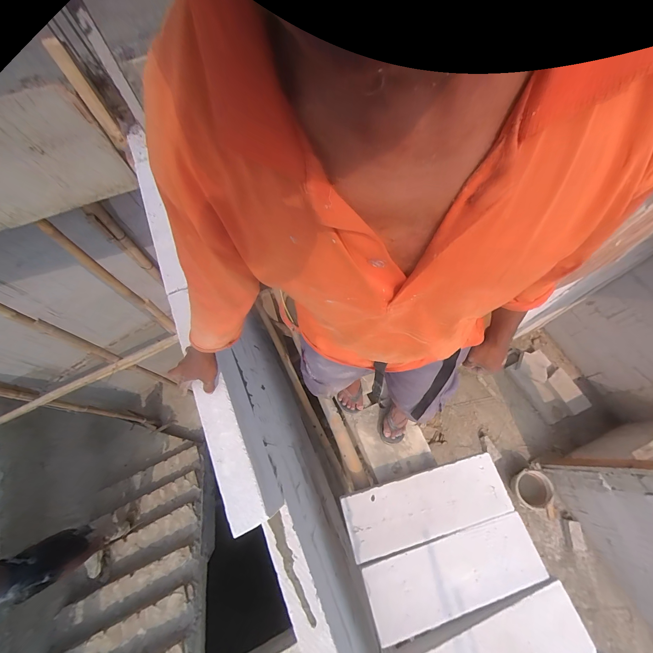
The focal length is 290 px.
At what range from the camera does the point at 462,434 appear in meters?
2.424

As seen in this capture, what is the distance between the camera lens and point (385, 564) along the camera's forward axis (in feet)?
3.091

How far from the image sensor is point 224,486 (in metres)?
0.590

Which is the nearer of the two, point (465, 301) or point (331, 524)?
point (465, 301)

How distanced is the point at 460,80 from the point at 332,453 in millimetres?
1714

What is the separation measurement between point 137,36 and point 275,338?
1.305m

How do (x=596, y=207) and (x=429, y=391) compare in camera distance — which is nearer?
(x=596, y=207)

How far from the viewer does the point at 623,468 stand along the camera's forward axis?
1662 millimetres

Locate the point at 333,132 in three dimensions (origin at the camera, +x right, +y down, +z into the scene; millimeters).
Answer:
(4, -108, 162)

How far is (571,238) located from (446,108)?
142 millimetres

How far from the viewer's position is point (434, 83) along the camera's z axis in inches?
5.52

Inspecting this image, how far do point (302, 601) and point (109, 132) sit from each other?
1612 millimetres

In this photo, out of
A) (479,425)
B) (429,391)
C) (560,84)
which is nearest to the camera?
(560,84)

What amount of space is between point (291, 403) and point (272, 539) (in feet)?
2.987

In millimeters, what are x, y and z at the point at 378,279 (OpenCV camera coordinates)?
(41, -37, 226)

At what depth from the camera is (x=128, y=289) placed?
203.5 cm

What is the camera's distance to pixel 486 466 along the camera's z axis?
1069 mm

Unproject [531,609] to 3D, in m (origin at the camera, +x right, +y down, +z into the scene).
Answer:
(0.637, 0.882, 0.899)

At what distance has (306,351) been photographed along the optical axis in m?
0.693

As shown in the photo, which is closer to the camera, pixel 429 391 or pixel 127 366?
pixel 429 391

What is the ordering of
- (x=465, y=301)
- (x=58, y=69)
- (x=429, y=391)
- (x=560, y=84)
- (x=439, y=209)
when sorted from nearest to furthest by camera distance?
(x=560, y=84) → (x=439, y=209) → (x=465, y=301) → (x=429, y=391) → (x=58, y=69)

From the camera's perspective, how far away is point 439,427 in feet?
8.112

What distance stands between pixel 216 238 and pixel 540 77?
0.787ft
